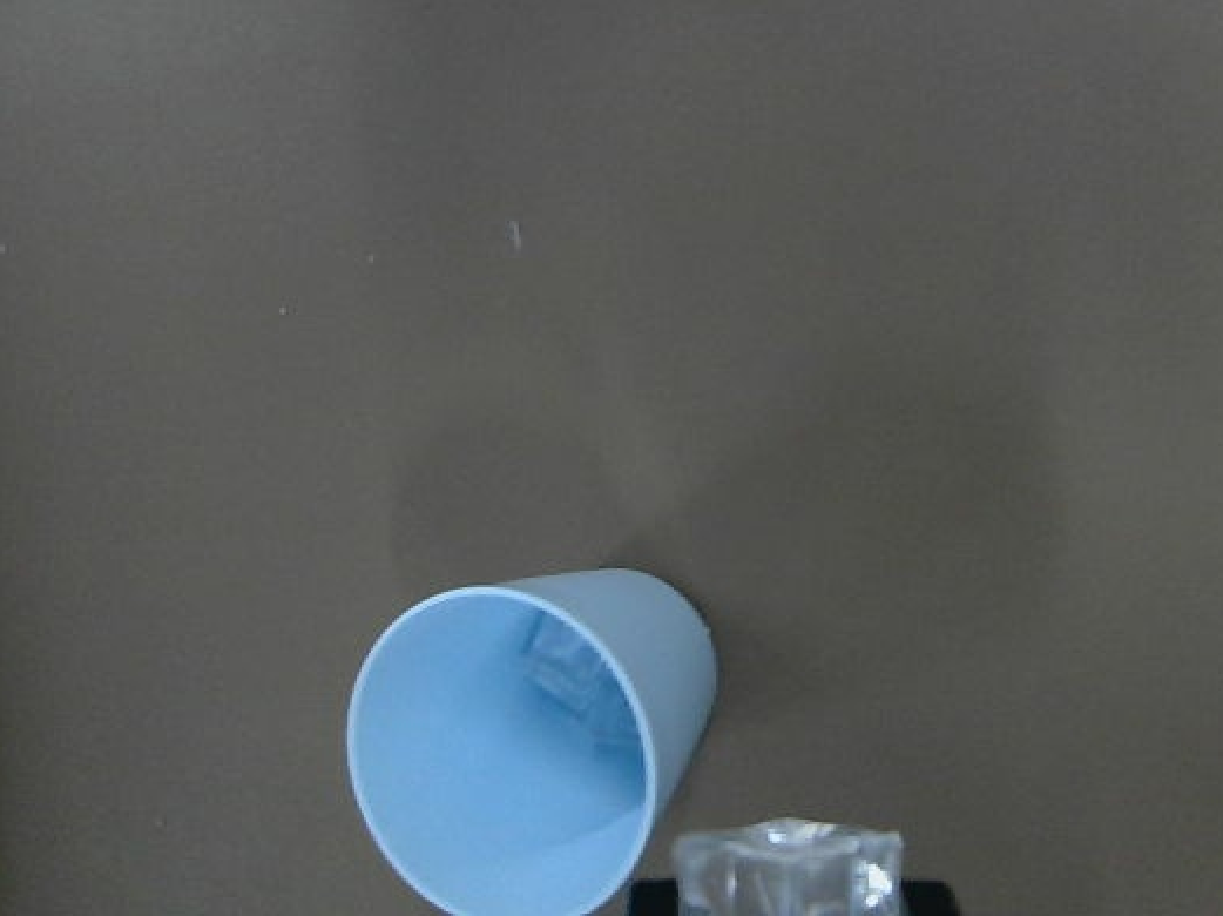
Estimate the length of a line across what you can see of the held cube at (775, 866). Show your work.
Real span ≈ 2.9 cm
Endpoints: (674, 866), (902, 866)
Apparent span = 902 - 674 = 228 px
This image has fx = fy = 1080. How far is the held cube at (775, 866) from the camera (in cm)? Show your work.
Distance from the camera = focal length × real span / apparent span = 1080 × 2.9 / 228 = 13.7 cm
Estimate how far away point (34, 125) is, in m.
0.393
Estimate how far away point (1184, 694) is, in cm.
27.4
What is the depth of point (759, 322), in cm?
31.0
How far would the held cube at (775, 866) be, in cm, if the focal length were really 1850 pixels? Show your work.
Distance from the camera = focal length × real span / apparent span = 1850 × 2.9 / 228 = 23.5 cm
